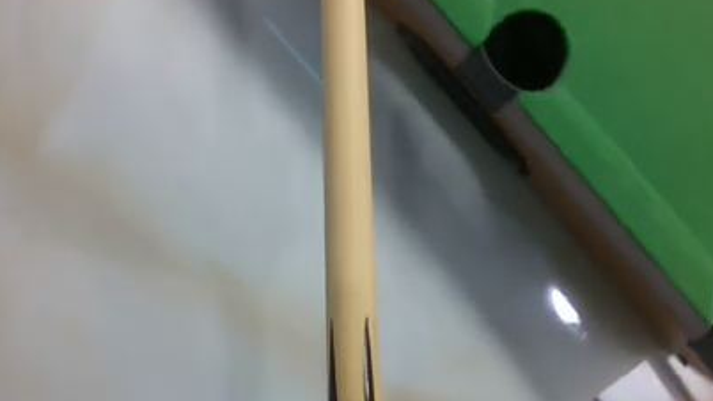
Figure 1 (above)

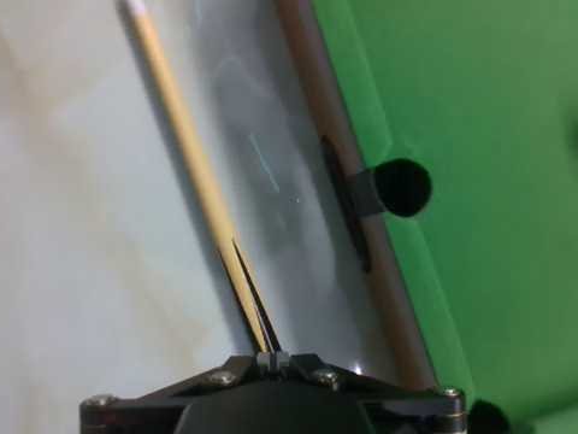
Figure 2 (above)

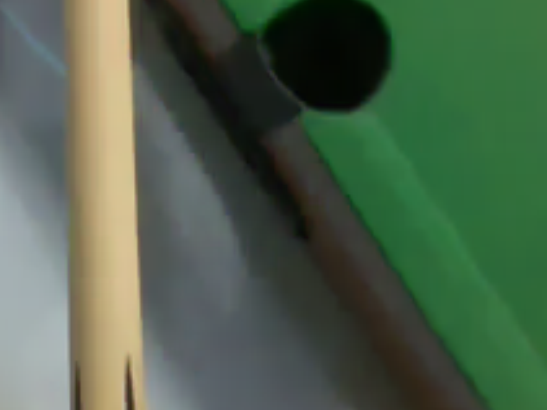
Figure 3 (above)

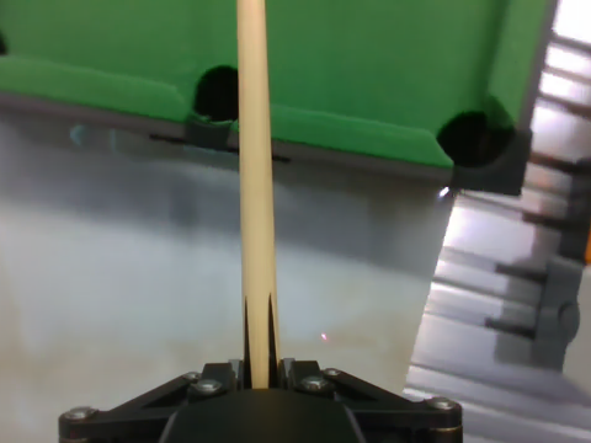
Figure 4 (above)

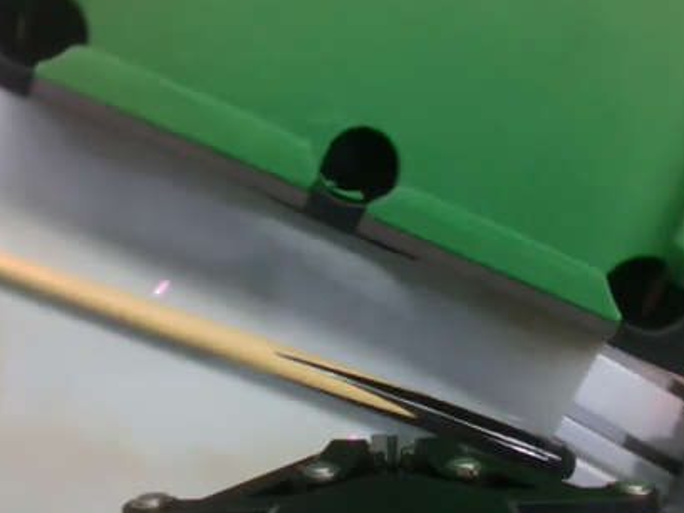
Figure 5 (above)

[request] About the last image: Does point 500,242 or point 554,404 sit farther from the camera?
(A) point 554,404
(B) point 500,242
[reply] A
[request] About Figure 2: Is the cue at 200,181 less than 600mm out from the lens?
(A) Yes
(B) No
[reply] A
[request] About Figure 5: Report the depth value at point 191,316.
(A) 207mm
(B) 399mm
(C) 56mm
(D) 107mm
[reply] B
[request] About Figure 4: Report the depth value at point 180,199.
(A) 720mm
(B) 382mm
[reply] B
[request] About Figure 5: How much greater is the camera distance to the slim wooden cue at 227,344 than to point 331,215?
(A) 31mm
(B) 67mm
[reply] B
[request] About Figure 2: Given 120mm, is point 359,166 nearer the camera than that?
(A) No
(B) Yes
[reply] A
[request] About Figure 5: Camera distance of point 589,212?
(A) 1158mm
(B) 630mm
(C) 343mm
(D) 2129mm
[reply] C
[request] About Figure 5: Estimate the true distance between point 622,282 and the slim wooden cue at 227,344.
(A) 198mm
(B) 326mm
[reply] A
